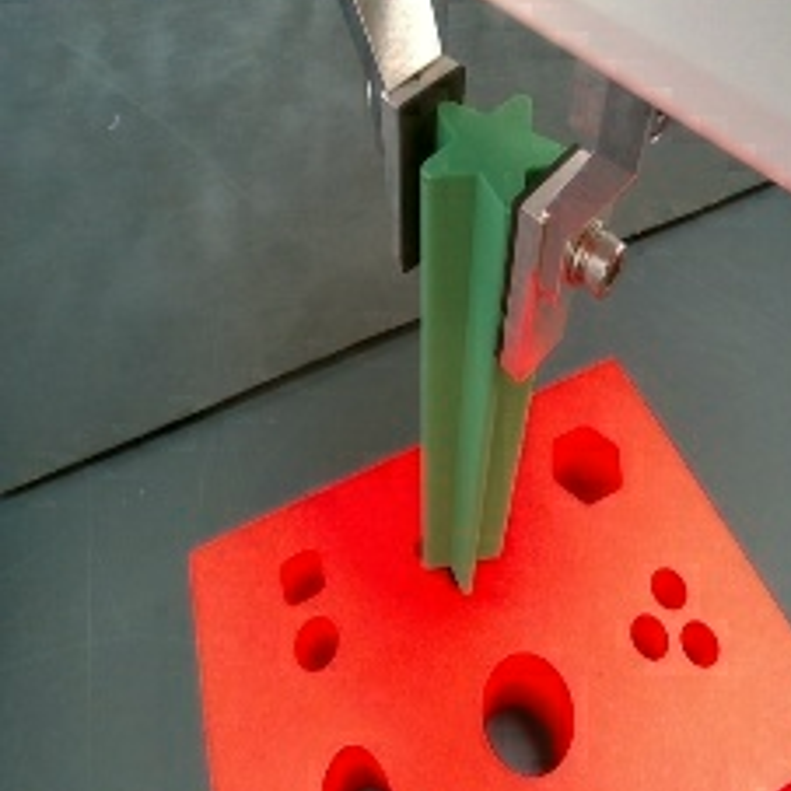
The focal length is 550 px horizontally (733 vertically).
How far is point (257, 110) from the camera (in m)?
0.340
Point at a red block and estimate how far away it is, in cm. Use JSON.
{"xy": [673, 698], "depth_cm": 21.1}
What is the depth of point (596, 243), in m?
0.109
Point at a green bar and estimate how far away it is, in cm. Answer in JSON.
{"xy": [474, 414], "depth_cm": 16.6}
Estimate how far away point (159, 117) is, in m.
0.326
